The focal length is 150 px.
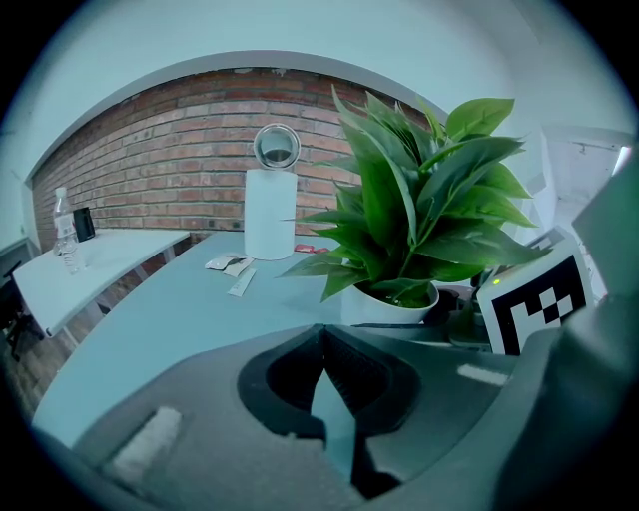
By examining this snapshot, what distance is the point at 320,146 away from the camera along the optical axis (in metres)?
0.50

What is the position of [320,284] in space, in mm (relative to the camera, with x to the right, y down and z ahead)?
(2, 63, 293)

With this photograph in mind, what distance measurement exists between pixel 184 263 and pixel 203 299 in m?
0.16

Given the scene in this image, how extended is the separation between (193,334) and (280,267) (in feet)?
0.71

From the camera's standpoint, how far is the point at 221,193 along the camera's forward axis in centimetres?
49.4

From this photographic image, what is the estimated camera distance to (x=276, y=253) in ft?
1.19

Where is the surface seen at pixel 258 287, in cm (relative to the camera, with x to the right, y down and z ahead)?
(-11.1, 6.2, 25.4)

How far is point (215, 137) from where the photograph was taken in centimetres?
41.0

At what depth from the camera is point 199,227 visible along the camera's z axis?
0.52 metres

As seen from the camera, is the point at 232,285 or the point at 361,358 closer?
the point at 361,358

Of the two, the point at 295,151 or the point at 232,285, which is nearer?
the point at 232,285

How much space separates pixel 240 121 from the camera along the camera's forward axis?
0.41 m

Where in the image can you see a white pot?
[384, 307]

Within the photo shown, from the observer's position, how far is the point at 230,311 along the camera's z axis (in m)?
0.19

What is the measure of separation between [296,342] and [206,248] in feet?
1.44

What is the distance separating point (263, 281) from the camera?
0.895ft

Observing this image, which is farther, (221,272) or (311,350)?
(221,272)

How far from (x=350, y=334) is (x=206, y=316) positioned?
0.20 m
